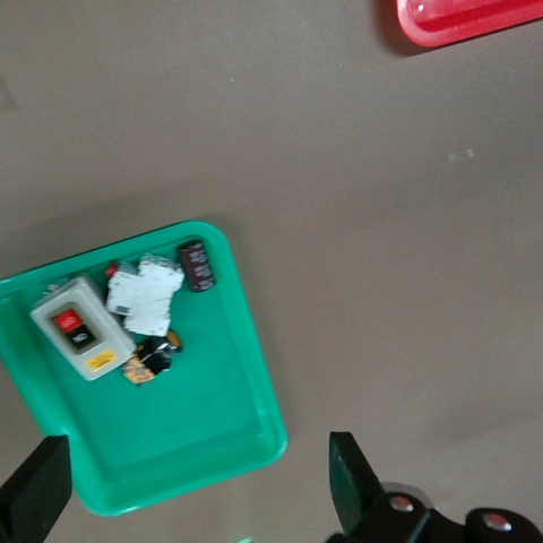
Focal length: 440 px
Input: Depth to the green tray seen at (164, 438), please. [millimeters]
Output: about 557 mm
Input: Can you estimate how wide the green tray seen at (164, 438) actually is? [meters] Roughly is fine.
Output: about 0.26 m
